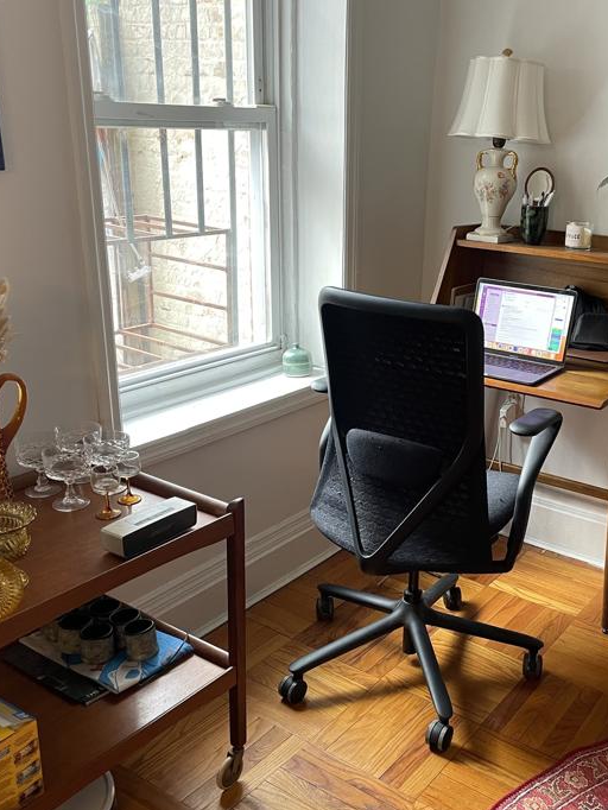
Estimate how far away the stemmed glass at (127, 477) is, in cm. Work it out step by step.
Endpoints: (129, 449), (130, 507)
Real size ~ 11.2 cm
Apparent size = sqrt((130 - 129)**2 + (507 - 449)**2) = 58 px
Focal length ~ 850 px
Depth = focal length * real size / apparent size = 850 * 11.2 / 58 = 164.1 cm
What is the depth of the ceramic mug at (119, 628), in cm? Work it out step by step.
Endpoints: (137, 609), (116, 647)
Real size ~ 9.0 cm
Apparent size = sqrt((137 - 116)**2 + (647 - 609)**2) = 43 px
Depth = focal length * real size / apparent size = 850 * 9.0 / 43 = 177.9 cm
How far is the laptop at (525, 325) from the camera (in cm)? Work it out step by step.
Endpoints: (525, 285), (525, 385)
Real size ~ 30.1 cm
Apparent size = 385 - 285 = 100 px
Depth = focal length * real size / apparent size = 850 * 30.1 / 100 = 255.8 cm
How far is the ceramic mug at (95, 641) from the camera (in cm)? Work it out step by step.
Endpoints: (97, 619), (97, 669)
Real size ~ 10.0 cm
Apparent size = 669 - 619 = 50 px
Depth = focal length * real size / apparent size = 850 * 10.0 / 50 = 170.0 cm
